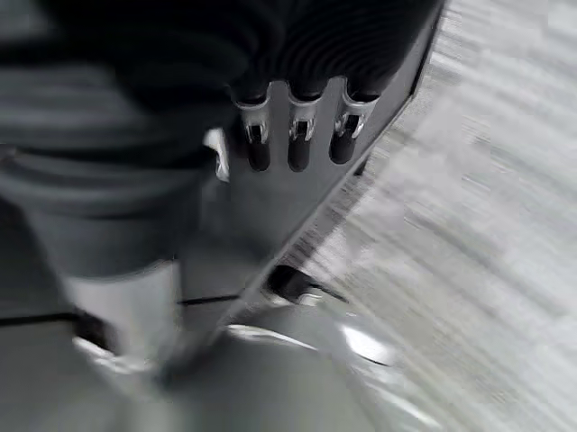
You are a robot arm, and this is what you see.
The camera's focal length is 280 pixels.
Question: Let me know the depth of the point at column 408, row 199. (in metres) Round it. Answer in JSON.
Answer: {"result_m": 0.62}

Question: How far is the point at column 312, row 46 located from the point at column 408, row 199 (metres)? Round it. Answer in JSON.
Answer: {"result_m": 0.62}

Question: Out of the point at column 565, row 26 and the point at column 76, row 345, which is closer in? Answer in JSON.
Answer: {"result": "point at column 76, row 345"}

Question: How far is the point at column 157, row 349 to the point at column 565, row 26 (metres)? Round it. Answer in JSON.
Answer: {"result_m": 1.03}

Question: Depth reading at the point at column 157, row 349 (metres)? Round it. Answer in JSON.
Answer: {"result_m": 0.11}

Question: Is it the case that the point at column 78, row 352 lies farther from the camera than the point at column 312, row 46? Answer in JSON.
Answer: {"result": true}

